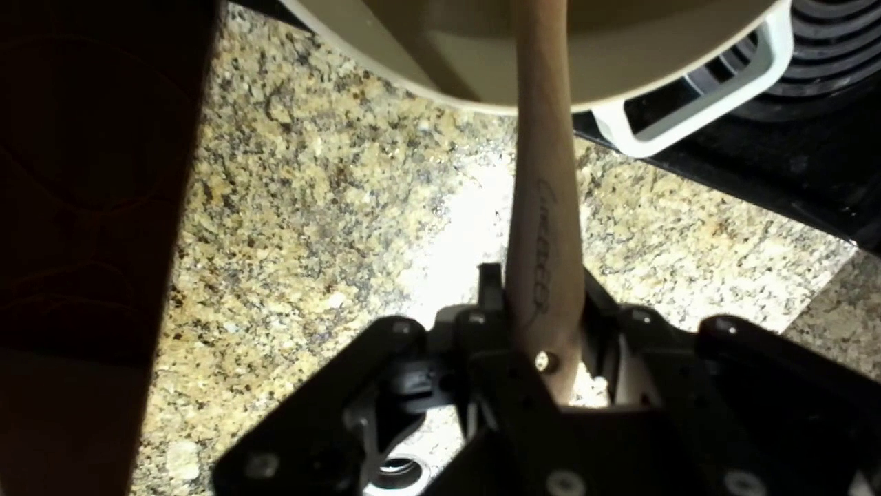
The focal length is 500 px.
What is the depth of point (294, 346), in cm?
46.1
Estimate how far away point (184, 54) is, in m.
1.064
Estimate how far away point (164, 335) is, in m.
0.432
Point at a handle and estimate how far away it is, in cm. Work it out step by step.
Pixel: (546, 200)
Endpoints: (513, 201), (578, 201)
Size in the image = 578 - 513 = 65 px
True size ≈ 1.9 cm
Distance = focal length × true size / size in the image = 500 × 1.9 / 65 = 14.6 cm
